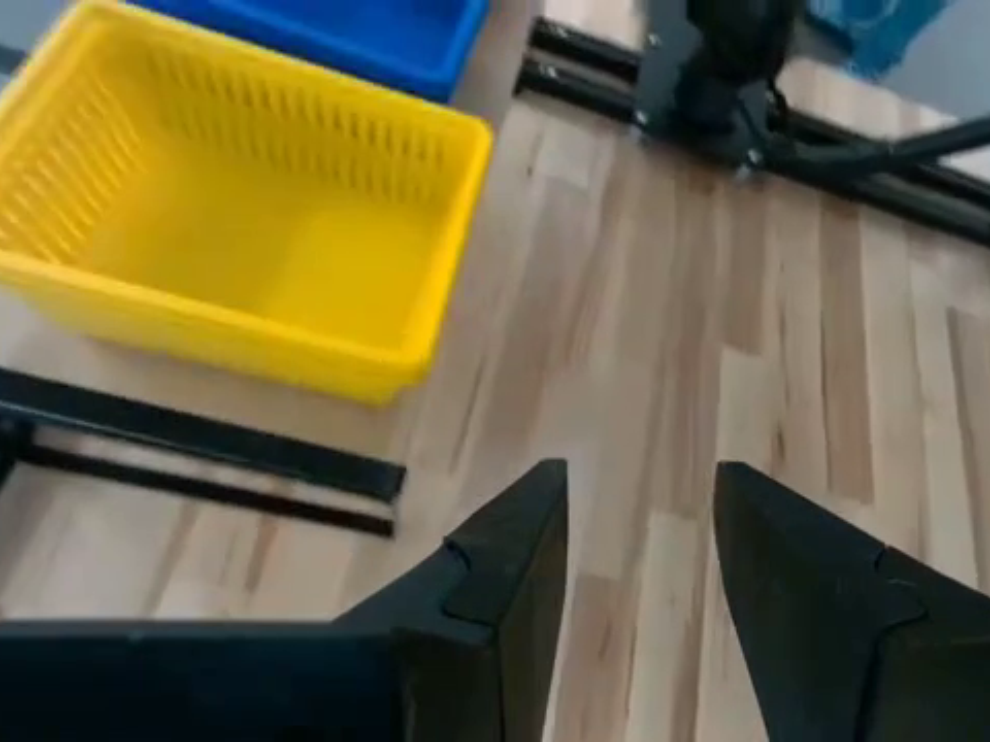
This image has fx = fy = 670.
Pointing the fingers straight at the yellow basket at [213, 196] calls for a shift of 18 centimetres left and 3 centimetres up.
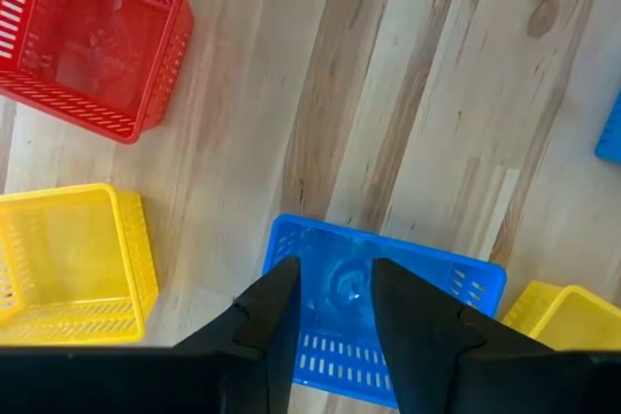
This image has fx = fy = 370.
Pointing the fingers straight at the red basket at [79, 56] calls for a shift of 19 centimetres left and 7 centimetres up.
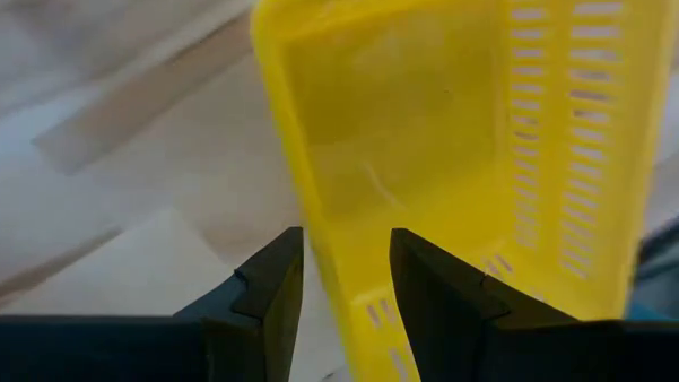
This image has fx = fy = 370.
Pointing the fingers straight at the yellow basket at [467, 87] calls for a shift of 5 centimetres right and 4 centimetres up.
